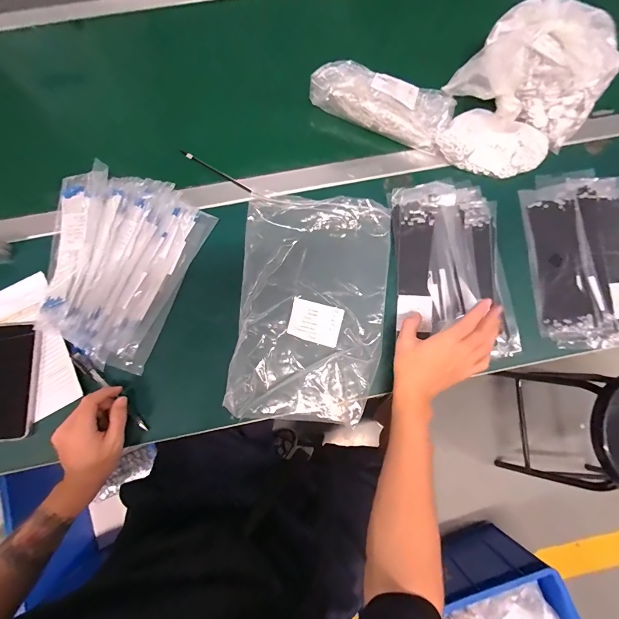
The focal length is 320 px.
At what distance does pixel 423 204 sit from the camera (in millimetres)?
500

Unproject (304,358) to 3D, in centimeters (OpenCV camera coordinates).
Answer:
(-0.8, 7.4, 47.5)

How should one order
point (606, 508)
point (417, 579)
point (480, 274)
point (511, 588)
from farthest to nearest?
point (606, 508)
point (511, 588)
point (480, 274)
point (417, 579)

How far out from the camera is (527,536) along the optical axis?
41.38 inches

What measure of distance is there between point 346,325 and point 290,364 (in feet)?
0.346

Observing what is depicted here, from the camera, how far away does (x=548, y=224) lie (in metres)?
0.513

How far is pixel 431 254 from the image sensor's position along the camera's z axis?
0.493 m

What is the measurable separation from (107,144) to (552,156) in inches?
53.06

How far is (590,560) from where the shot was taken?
1047 mm

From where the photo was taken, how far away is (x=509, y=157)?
514 mm

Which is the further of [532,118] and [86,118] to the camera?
[86,118]

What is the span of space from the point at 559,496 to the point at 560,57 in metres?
1.231

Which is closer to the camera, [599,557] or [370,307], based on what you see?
[370,307]

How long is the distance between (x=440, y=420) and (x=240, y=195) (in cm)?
103.4

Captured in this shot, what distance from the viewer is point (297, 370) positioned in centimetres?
46.5

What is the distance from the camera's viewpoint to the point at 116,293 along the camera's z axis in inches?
18.76

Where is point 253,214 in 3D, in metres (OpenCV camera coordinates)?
(-0.087, -0.148, 0.492)

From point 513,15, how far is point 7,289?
908mm

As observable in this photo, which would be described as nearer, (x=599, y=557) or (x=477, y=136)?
(x=477, y=136)

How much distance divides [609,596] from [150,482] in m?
1.718

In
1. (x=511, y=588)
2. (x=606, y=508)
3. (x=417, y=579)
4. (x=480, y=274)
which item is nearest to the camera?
(x=417, y=579)

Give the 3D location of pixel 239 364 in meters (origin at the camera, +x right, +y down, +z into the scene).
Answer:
(-0.101, 0.078, 0.451)

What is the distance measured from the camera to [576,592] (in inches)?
47.61
